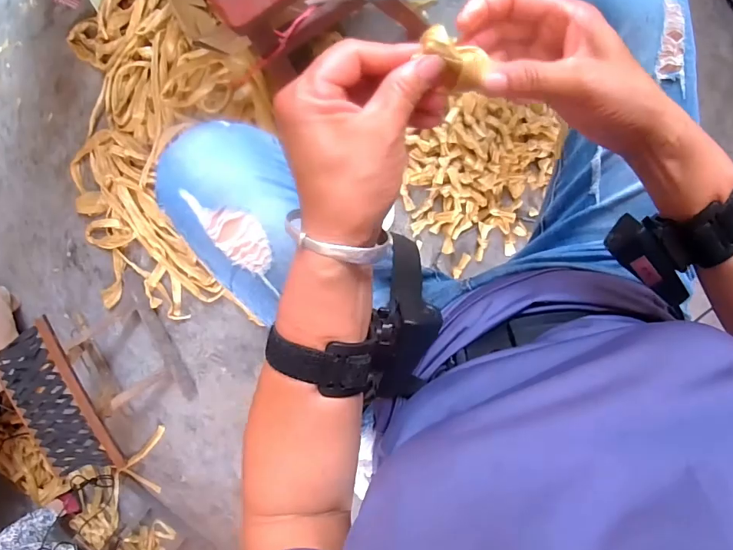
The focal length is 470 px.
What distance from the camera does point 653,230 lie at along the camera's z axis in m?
0.26

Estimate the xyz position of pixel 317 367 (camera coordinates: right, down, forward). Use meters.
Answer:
(-0.028, 0.052, 0.262)

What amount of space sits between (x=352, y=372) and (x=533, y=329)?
0.485 ft

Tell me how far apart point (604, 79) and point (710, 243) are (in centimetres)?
12.0

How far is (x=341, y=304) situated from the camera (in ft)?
0.83

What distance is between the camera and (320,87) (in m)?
0.22

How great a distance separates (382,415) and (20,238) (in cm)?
122.1

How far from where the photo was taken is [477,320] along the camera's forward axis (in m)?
0.35

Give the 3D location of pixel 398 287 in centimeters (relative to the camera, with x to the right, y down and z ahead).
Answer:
(2.8, 1.1, 41.9)

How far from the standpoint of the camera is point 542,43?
23.6cm

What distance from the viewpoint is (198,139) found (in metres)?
0.38

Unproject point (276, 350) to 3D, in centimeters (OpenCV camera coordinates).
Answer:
(-5.3, 4.4, 26.9)

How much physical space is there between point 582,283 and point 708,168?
6.13 inches

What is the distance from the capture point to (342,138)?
0.22m

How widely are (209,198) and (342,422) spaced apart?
212mm

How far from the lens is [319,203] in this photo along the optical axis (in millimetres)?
230

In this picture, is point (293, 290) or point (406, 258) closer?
point (293, 290)

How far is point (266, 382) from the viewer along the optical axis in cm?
27.4

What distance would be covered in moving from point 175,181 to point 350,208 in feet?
0.71
